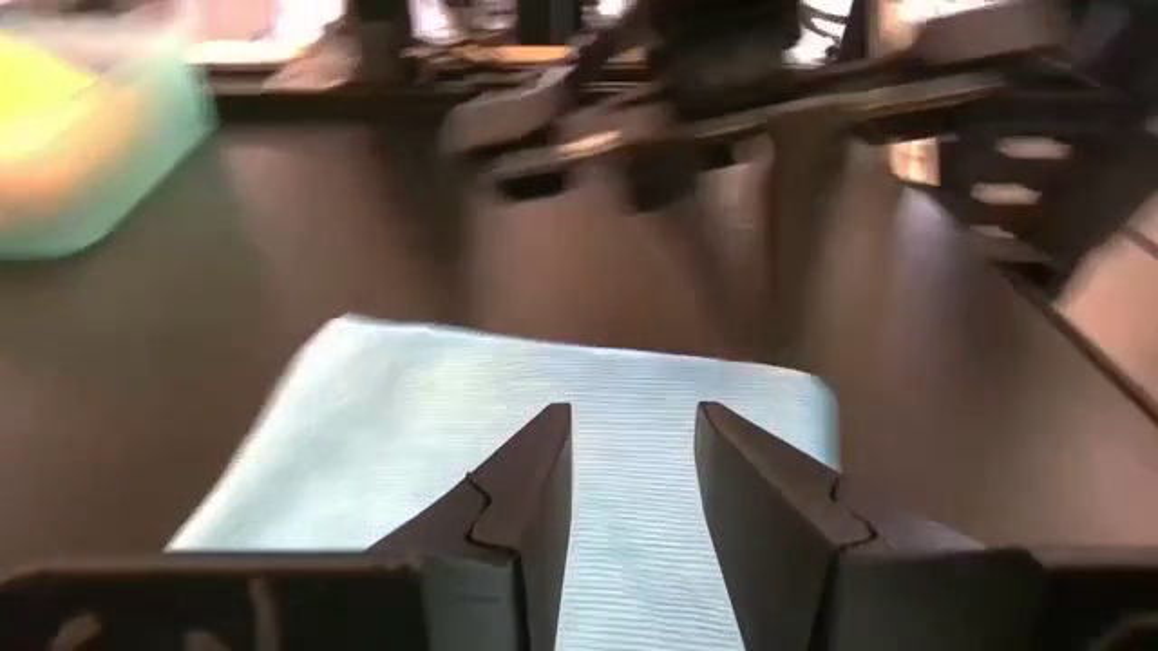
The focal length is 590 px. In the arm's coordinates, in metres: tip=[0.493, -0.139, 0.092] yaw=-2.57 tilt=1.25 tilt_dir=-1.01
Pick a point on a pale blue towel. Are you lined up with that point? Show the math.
Pale blue towel: at (404, 398)
Where the gripper would land if lowered straight down: (603, 648)
Gap right in the image: about -0.079 m
Gap up in the image: about 0.092 m
Image right, in the arm's axes = (cos(yaw), sin(yaw)) = (cos(-2.57), sin(-2.57)) = (-0.841, -0.541)
Image up, in the arm's axes = (-sin(yaw), cos(yaw)) = (0.541, -0.841)
Move = gap right * image right + gap up * image up = -0.079 * (-0.841, -0.541) + 0.092 * (0.541, -0.841) = (0.116, -0.035) m
New position = tip + move = (0.493, -0.139) + (0.116, -0.035) = (0.609, -0.174) m
Length of the move = sqrt(0.116^2 + (-0.035)^2) = 0.121 m
Lined up (within 0.02 m)? 0.121 >= 0.02, so no
